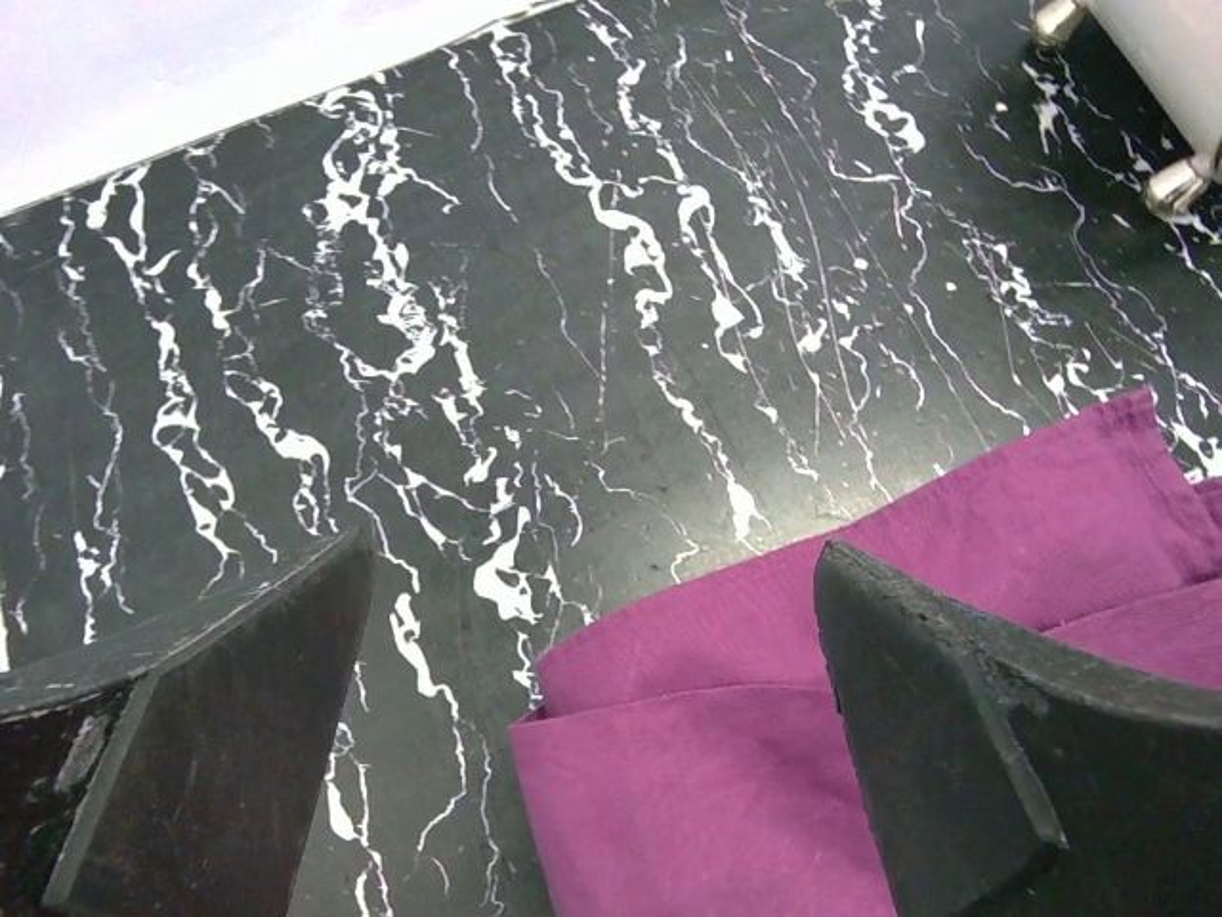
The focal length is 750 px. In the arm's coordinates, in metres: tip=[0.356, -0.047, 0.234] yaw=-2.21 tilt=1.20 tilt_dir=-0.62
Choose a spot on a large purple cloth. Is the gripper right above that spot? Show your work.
Large purple cloth: at (684, 768)
Spot straight below the gripper: (618, 634)
Gap right in the image ≈ 0.024 m
Gap up in the image ≈ -0.047 m
Image right, in the arm's axes = (cos(yaw), sin(yaw)) = (cos(-2.21), sin(-2.21)) = (-0.597, -0.803)
Image up, in the arm's axes = (-sin(yaw), cos(yaw)) = (0.803, -0.597)
Move = gap right * image right + gap up * image up = 0.024 * (-0.597, -0.803) + (-0.047) * (0.803, -0.597) = (-0.052, 0.009) m
New position = tip + move = (0.356, -0.047) + (-0.052, 0.009) = (0.304, -0.038) m
Length of the move = sqrt((-0.052)^2 + 0.009^2) = 0.053 m
Lined up (within 0.02 m)? 0.053 >= 0.02, so no
